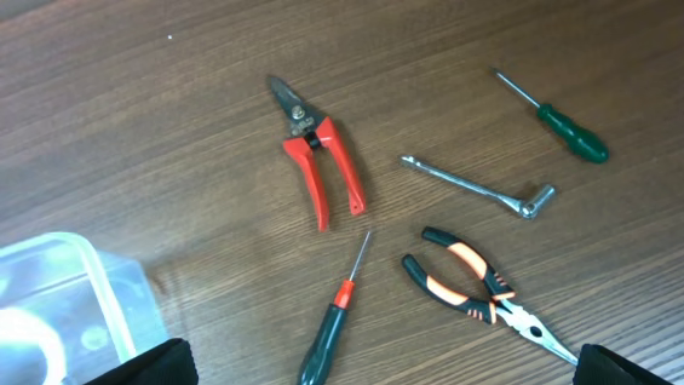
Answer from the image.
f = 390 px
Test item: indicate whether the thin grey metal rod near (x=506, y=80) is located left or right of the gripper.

I'd say right.

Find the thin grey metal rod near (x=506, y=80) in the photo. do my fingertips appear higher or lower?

In the photo, the fingertips appear lower than the thin grey metal rod near (x=506, y=80).

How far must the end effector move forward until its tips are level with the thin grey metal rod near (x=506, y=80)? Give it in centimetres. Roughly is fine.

33cm in the pointing direction.

